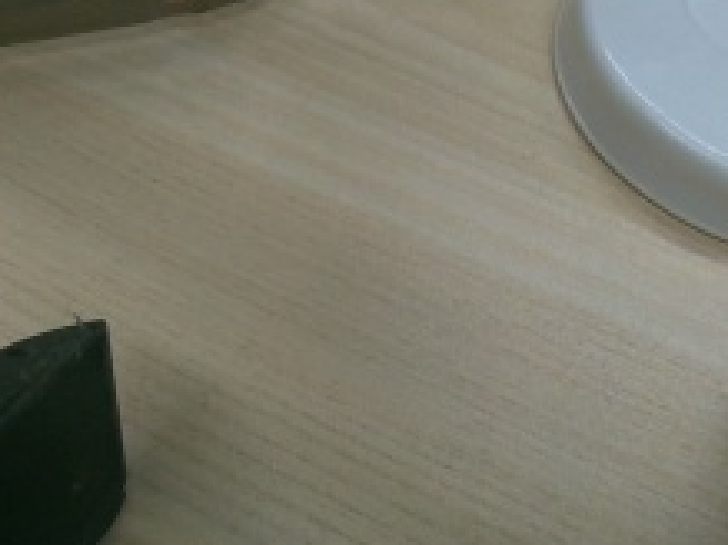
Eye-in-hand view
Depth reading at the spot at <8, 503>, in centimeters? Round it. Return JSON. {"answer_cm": 6}
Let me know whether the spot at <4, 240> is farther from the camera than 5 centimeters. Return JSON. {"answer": true}
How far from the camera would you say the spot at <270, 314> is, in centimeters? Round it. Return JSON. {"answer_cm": 11}
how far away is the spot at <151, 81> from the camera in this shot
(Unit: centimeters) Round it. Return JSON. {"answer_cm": 13}
